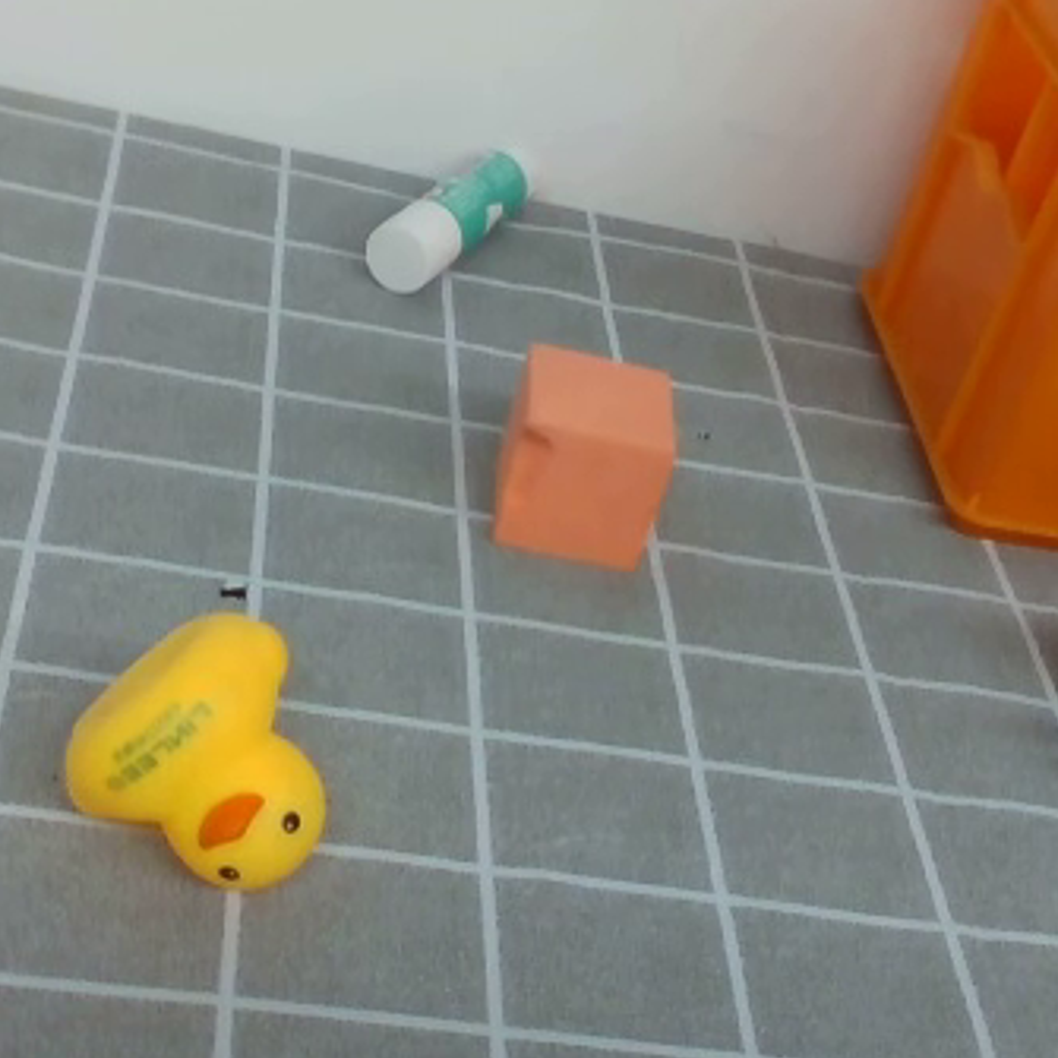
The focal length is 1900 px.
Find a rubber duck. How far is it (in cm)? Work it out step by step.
Pixel: (175, 750)
Edges: (115, 685), (324, 803)
Apparent span = √((324 − 115)² + (803 − 685)²) = 240 px
Physical span ≈ 4.4 cm
Distance = focal length × physical span / apparent span = 1900 × 4.4 / 240 = 34.8 cm
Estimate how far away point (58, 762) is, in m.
0.371
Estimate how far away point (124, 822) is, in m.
0.350
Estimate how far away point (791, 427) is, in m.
0.542
